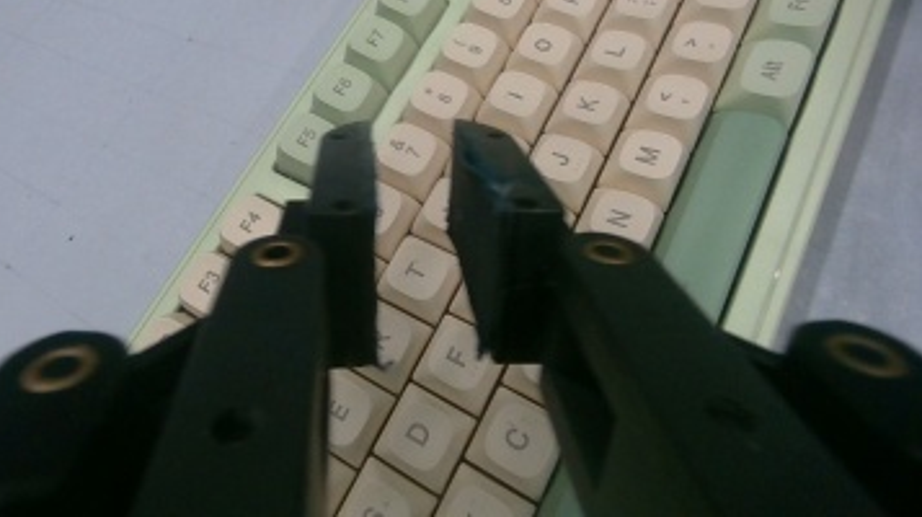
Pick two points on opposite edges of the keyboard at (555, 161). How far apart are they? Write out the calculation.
Physical size ≈ 13.5 cm
Edges: (345, 30), (783, 304)
Size in the image = √((783 - 345)² + (304 - 30)²) = 517 px
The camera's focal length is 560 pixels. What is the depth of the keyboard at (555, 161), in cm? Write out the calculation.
Distance from the camera = focal length · physical size / size in the image = 560 · 13.5 / 517 = 14.6 cm
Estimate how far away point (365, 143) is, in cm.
10.4
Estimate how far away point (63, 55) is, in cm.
27.0
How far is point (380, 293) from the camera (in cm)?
14.0
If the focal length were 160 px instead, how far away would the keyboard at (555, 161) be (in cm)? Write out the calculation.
Distance from the camera = focal length · physical size / size in the image = 160 · 13.5 / 517 = 4.2 cm
